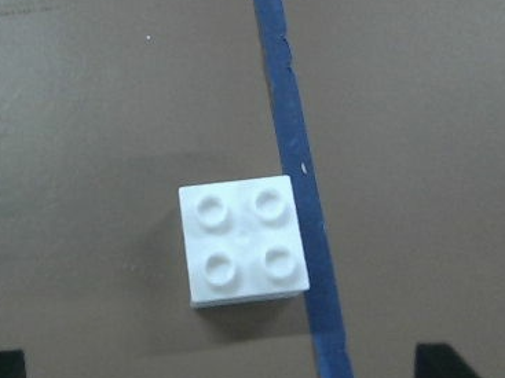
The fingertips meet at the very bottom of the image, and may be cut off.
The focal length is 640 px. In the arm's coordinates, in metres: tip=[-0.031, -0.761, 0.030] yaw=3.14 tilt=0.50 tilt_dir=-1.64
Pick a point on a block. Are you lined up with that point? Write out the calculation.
Block: at (244, 253)
Spot straight below the gripper: (208, 367)
Gap right in the picture ≈ 0.009 m
Gap up in the picture ≈ 0.028 m
Picture right, in the arm's axes = (cos(yaw), sin(yaw)) = (cos(3.14), sin(3.14)) = (-1.000, 0.002)
Picture up, in the arm's axes = (-sin(yaw), cos(yaw)) = (-0.002, -1.000)
Move = gap right × picture right + gap up × picture up = 0.009 × (-1.000, 0.002) + 0.028 × (-0.002, -1.000) = (-0.009, -0.028) m
Target = tip + move = (-0.031, -0.761) + (-0.009, -0.028) = (-0.040, -0.789) m
Distance to move = √((-0.009)² + (-0.028)²) = 0.029 m
Lined up (within 0.02 m)? 0.029 ≥ 0.02, so no
